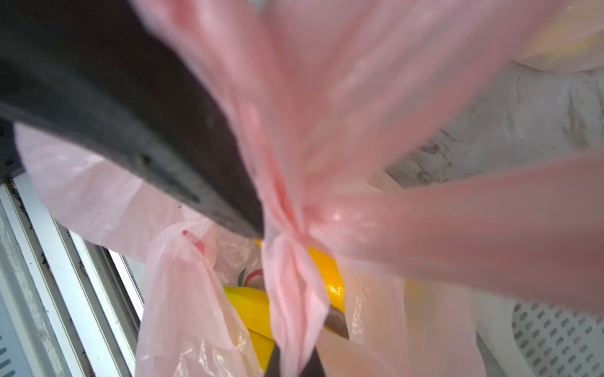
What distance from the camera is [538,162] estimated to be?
0.298 metres

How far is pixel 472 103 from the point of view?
0.303 metres

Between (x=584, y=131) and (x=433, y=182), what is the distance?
191 mm

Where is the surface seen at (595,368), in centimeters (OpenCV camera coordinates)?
(29.4, 16.8, 26.6)

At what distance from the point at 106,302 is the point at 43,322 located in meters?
0.061

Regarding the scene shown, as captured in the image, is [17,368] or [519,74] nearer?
[17,368]

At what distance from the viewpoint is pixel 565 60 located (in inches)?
11.31

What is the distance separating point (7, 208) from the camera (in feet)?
0.846

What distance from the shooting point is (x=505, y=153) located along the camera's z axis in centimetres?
29.7

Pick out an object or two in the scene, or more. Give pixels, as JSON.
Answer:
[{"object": "banana", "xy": [247, 303]}]

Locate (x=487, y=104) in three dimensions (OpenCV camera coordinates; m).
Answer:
(0.214, -0.090, 0.304)

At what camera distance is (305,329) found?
0.250 feet

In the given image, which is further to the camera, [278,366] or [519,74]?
[519,74]

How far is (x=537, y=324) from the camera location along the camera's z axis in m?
0.267

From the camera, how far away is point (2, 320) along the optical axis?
242mm

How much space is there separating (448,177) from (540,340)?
0.572 feet

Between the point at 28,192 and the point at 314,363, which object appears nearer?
the point at 314,363

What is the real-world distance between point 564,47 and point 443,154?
0.142 metres
